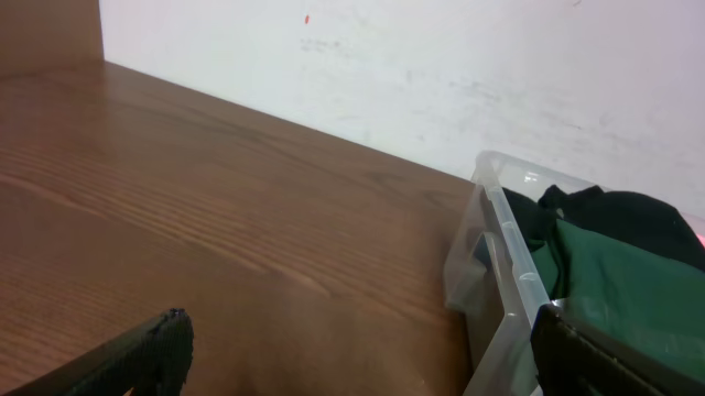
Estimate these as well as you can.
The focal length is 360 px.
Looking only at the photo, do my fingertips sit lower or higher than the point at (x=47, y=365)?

higher

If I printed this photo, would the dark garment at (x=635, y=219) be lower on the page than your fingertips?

no

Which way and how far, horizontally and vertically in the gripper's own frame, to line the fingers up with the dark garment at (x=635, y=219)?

right by 0.234m; down by 0.073m

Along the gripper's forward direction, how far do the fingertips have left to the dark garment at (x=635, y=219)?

0.187m

